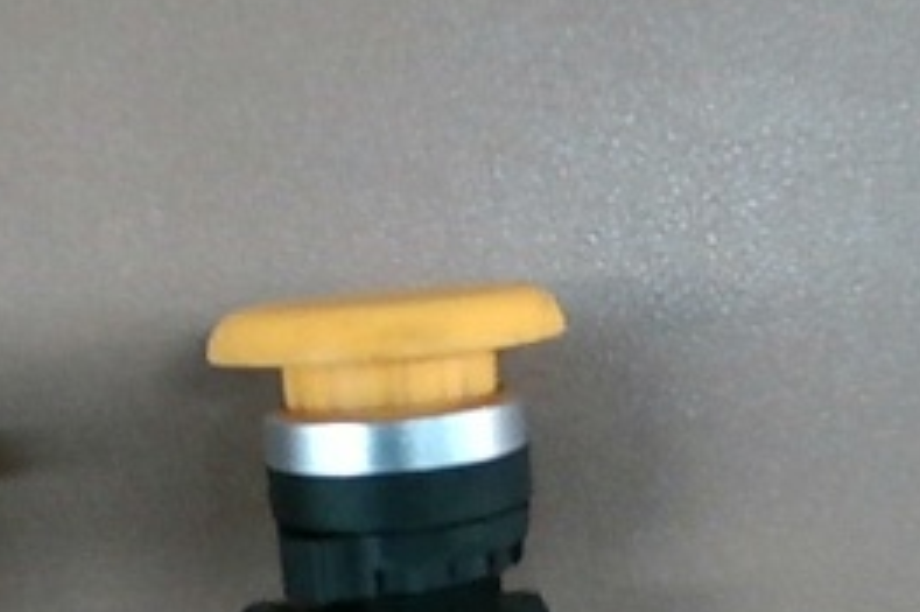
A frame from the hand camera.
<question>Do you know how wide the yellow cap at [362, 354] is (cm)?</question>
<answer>1.3 cm.</answer>
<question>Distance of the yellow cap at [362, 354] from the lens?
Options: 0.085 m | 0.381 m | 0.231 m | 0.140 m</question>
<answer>0.140 m</answer>
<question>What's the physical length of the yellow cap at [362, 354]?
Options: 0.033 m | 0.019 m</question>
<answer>0.033 m</answer>
